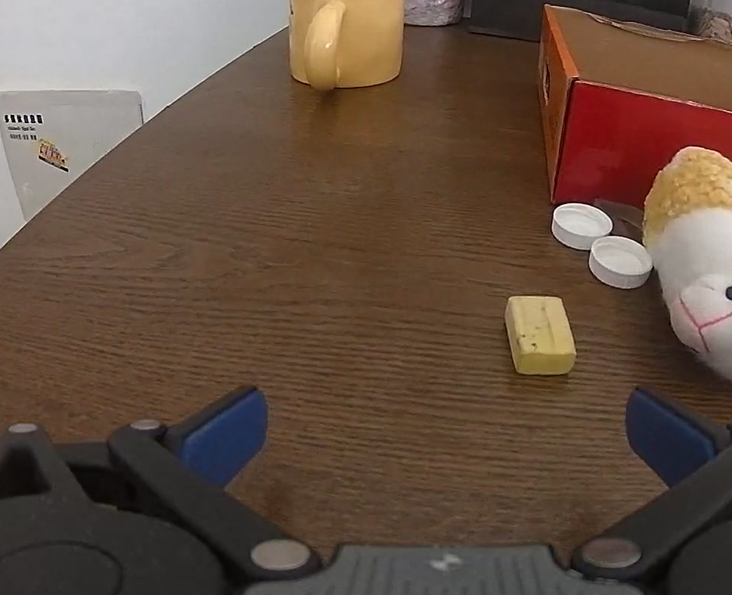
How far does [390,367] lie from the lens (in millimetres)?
204

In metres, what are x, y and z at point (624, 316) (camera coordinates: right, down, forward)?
(0.108, 0.009, 0.220)

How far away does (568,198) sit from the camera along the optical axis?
28.2 cm

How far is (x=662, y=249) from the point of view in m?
0.209

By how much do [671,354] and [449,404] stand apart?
0.095m

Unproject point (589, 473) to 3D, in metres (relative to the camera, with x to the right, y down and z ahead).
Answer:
(0.070, 0.058, 0.165)

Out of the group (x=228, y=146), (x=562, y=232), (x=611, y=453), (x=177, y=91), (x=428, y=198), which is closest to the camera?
(x=611, y=453)

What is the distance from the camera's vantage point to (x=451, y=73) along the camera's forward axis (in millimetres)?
467

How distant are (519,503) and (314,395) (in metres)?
0.078

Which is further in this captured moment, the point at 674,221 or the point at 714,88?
the point at 714,88

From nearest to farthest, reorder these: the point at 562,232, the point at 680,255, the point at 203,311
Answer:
the point at 680,255 → the point at 203,311 → the point at 562,232

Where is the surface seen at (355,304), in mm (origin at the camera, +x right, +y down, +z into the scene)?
(-4, 3, 231)

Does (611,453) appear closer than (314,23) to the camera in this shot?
Yes

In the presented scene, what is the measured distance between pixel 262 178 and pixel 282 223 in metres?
0.051

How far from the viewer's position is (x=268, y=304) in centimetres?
23.2

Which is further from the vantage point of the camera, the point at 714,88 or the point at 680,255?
the point at 714,88

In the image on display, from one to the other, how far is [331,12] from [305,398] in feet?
0.966

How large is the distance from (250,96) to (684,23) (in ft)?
1.617

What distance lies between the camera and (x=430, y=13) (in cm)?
60.6

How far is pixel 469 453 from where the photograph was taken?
0.572ft

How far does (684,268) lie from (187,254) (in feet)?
0.708

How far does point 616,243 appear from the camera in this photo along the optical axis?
0.245 m

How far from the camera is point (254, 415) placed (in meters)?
0.129
